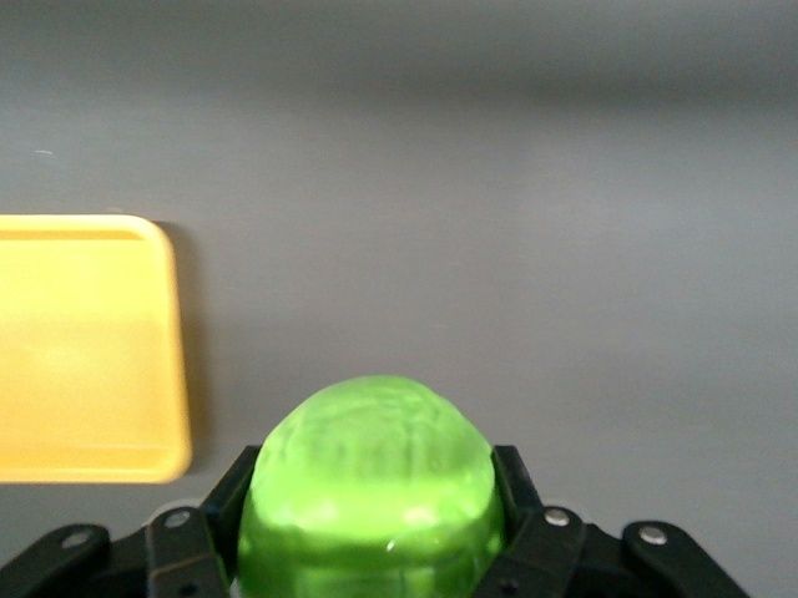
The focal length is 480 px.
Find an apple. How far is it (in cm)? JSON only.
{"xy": [369, 492], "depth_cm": 10.3}
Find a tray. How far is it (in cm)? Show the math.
Location: (87, 360)
Edge pixels: (96, 216), (96, 482)
Span in the image = 482 − 216 = 266 px
True span ≈ 26.2 cm
Depth = focal length × true span ÷ span in the image = 480 × 26.2 ÷ 266 = 47.3 cm
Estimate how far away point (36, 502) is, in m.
0.509
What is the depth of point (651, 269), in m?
0.466
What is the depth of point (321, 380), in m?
0.486
